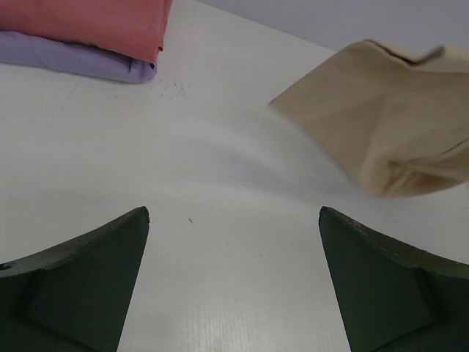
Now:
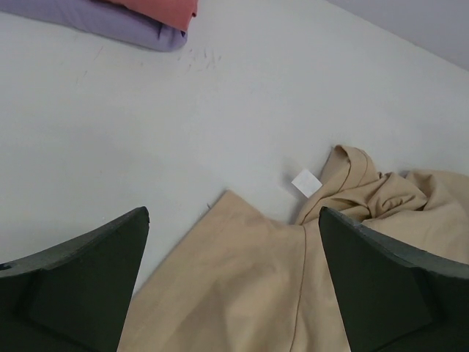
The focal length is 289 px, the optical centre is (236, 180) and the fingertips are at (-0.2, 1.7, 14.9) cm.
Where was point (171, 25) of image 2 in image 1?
[140, 58]
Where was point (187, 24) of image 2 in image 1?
[154, 57]
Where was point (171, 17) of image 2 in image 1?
[139, 51]
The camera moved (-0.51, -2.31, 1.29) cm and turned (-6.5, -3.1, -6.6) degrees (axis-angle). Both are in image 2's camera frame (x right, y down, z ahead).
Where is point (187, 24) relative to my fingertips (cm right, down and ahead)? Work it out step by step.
Same point in image 1: (154, 57)
Lens distortion: small
Corrected for the turn = (154, 57) rotated by (6.5, 3.1, 6.6) degrees = (184, 10)
Disparity in y = 10 - 24 = -14 px
Pixels from centre = 10 - 180 = -170 px
Depth = (focal length × move down - pixels from centre × move ahead) / disparity = (289 × (-2.31) - (-170) × 1.29) / (-14) = (-667.59 - (-219.3)) / (-14) = -448.29 / (-14) = 32.0 cm
Right of the camera ≈ -5.5 cm
Down from the camera ≈ -17.4 cm
Offset = (right, down, depth) - fingertips = (-5.5, -17.4, 32.0) - (-0.2, 1.7, 14.9) = (-5.3, -19.1, 17.1) cm
If I closed now, would that point be between the fingertips? no
